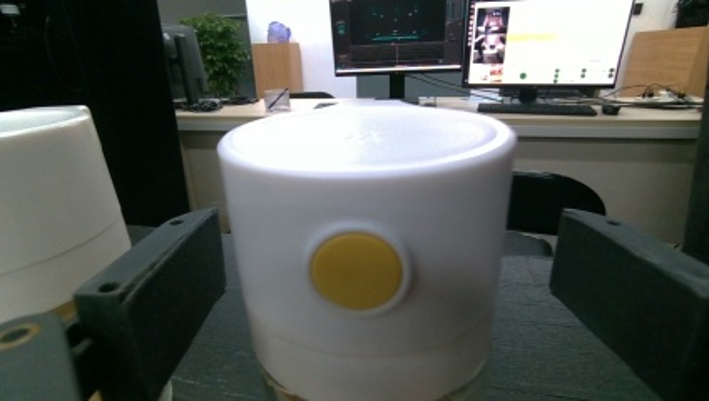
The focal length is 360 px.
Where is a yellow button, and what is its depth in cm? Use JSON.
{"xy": [357, 271], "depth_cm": 5.5}
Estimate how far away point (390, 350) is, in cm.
6.1
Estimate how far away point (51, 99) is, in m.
1.28
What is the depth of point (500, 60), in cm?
150.7
